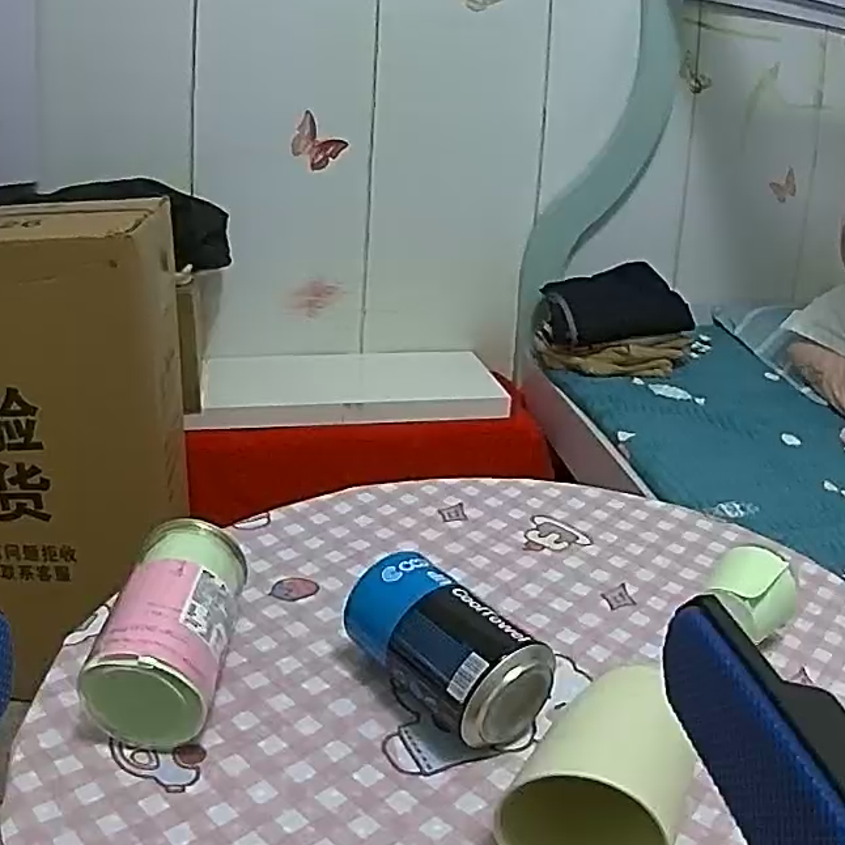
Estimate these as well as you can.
Teleop here, how wide is the pink can so I can set the jaws?
1. 6.4 centimetres 2. 9.1 centimetres 3. 13.2 centimetres

1. 6.4 centimetres

Farther one, the pink can or the cardboard box at pixel (25, 338)?
1. the pink can 2. the cardboard box

2. the cardboard box

From where this photo was taken, how far away is the pale yellow cup at pixel (593, 810)?
1. 319.5 centimetres 2. 149.4 centimetres 3. 32.7 centimetres 4. 69.9 centimetres

3. 32.7 centimetres

For the log: distance between the pale yellow cup at pixel (593, 810) and the cardboard box at pixel (25, 338)?
1. 59.0 centimetres 2. 98.2 centimetres

2. 98.2 centimetres

